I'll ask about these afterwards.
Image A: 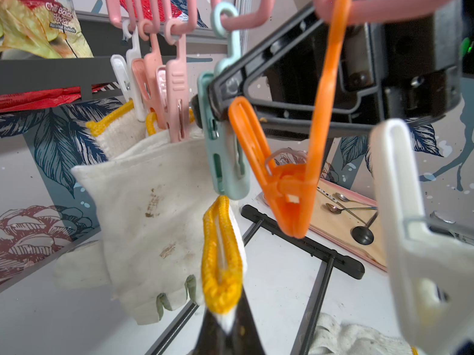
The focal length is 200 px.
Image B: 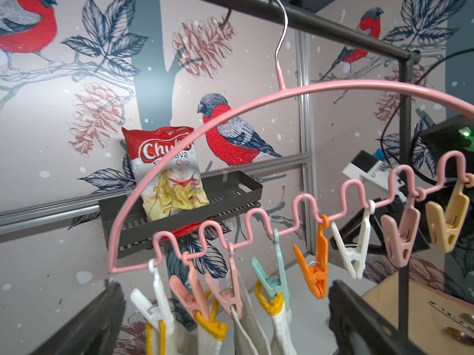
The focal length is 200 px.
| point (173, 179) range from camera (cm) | 45.2 |
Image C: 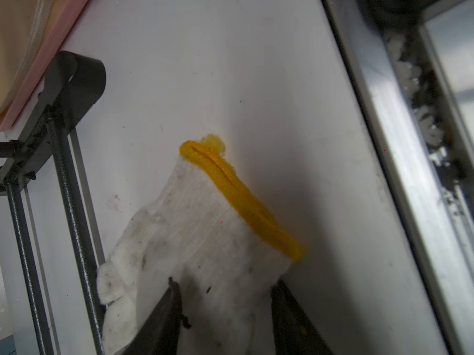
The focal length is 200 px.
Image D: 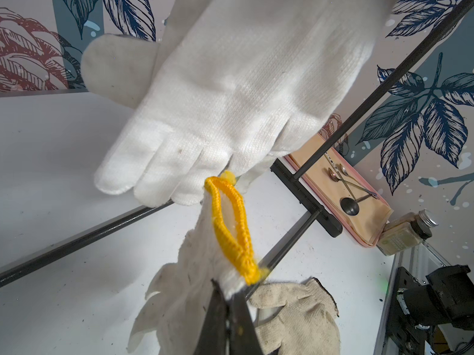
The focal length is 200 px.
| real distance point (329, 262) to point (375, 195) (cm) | 37.6 |
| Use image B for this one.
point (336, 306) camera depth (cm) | 9.3 |
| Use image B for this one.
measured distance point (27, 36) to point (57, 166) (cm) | 25.5 |
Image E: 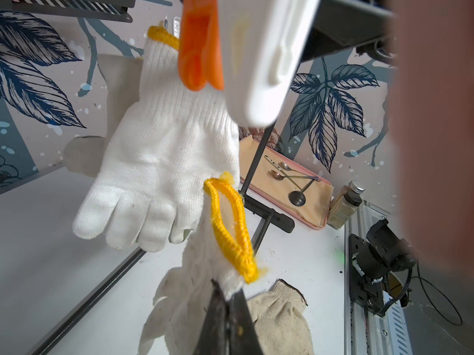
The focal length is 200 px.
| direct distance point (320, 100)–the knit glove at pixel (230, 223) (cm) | 71.3 |
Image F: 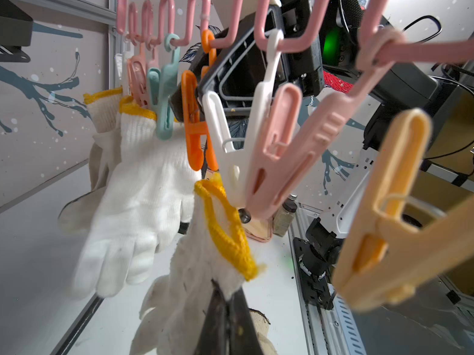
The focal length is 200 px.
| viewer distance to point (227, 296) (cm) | 8.2 |
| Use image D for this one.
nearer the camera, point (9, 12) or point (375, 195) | point (9, 12) |
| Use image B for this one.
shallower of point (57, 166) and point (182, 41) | point (57, 166) |
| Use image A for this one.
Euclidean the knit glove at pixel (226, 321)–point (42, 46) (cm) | 33.0 |
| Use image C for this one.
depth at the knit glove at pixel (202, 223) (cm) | 10.4 |
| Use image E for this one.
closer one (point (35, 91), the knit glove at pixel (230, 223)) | knit glove at pixel (230, 223) |
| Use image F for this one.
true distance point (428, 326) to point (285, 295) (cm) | 39.2 |
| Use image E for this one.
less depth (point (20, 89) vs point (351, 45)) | point (351, 45) |
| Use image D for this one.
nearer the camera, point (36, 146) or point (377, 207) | point (36, 146) |
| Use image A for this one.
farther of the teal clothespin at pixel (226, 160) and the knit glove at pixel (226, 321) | teal clothespin |
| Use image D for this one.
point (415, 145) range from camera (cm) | 63.4 |
